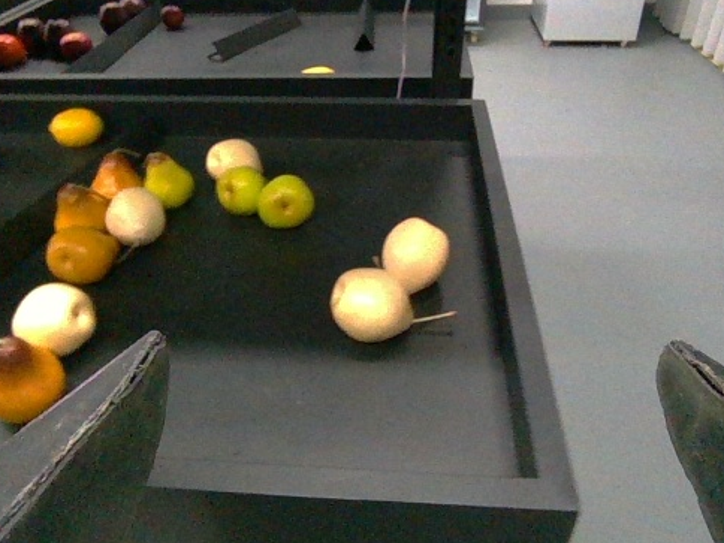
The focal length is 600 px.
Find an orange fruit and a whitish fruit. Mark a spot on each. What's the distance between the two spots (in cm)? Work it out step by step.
Orange fruit: pixel (21, 379), depth ≈ 54.4 cm
Whitish fruit: pixel (56, 317), depth ≈ 63.0 cm
Difference across the image ≈ 4.5 cm
Depth difference = 63.0 − 54.4 = 8.6 cm
Total distance = √(difference across the image² + depth difference²) = √(4.5² + 8.6²) = 9.7 cm
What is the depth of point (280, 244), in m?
0.821
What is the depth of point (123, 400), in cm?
8.2
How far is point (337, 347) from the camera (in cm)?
63.9
